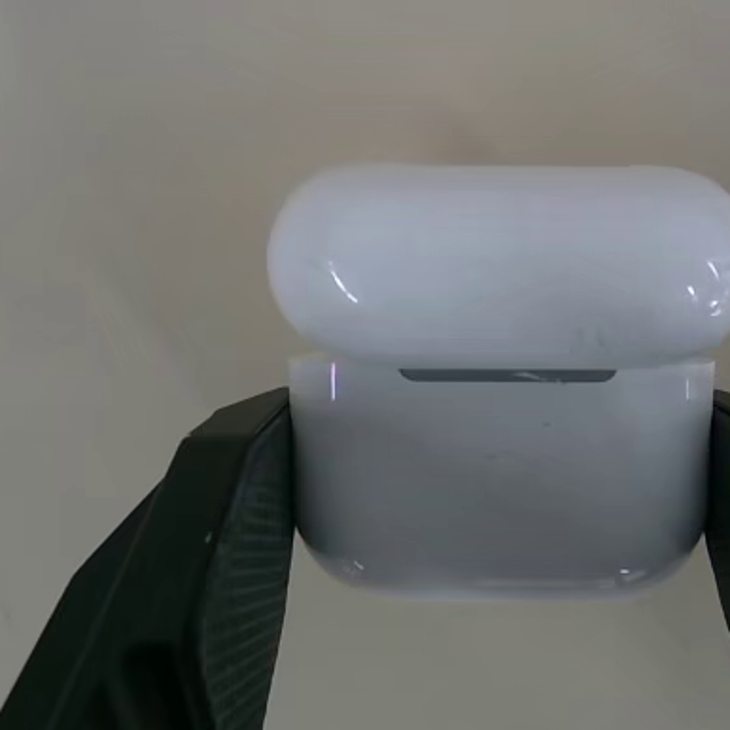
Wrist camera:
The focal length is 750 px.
Q1. What depth would a depth sensor at the camera report for the small glossy white rounded case?
A1. About 3.2 inches

Q2. Is the small glossy white rounded case more than 3 inches wide, edge to edge?
A2. Nope

